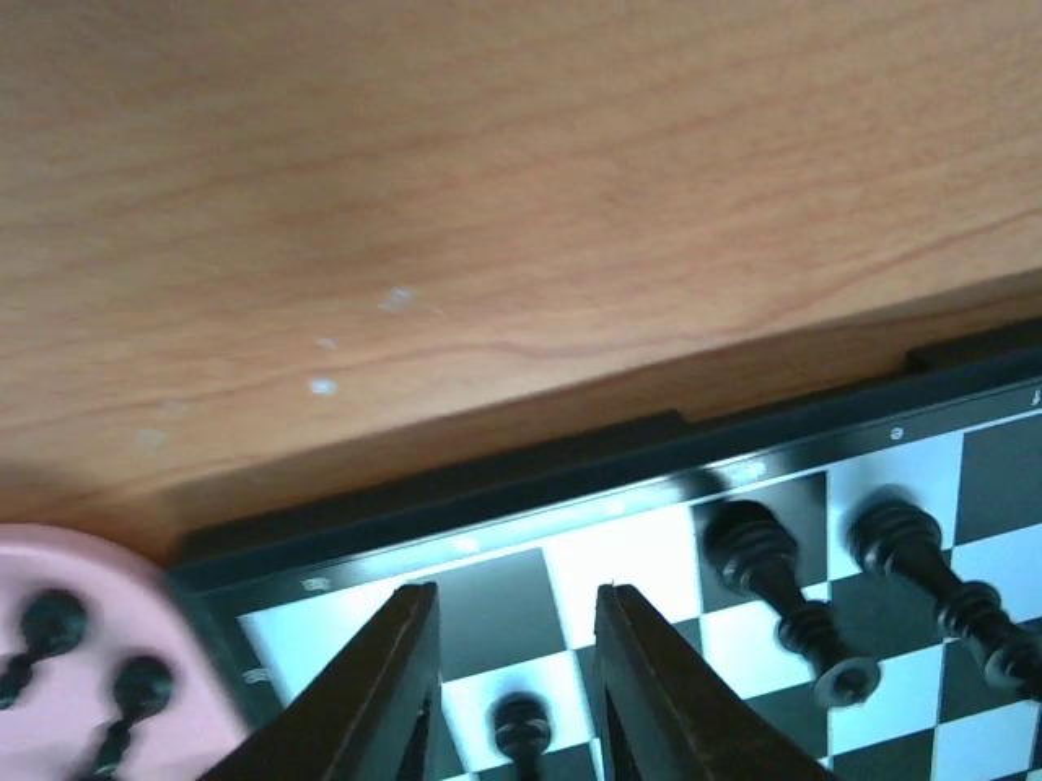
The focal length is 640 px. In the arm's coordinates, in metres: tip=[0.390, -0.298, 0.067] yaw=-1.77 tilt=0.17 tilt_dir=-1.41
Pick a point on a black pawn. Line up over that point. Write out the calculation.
Black pawn: at (754, 554)
Going straight down, the gripper lands at: (490, 496)
Gap right in the picture ≈ 0.055 m
Gap up in the picture ≈ -0.013 m
Picture right, in the arm's axes = (cos(yaw), sin(yaw)) = (cos(-1.77), sin(-1.77)) = (-0.198, -0.980)
Picture up, in the arm's axes = (-sin(yaw), cos(yaw)) = (0.980, -0.198)
Move = gap right × picture right + gap up × picture up = 0.055 × (-0.198, -0.980) + (-0.013) × (0.980, -0.198) = (-0.024, -0.051) m
New position = tip + move = (0.390, -0.298) + (-0.024, -0.051) = (0.366, -0.349) m
Distance to move = √((-0.024)² + (-0.051)²) = 0.056 m
Lined up to begin with (within 0.02 m)? 0.056 ≥ 0.02, so no
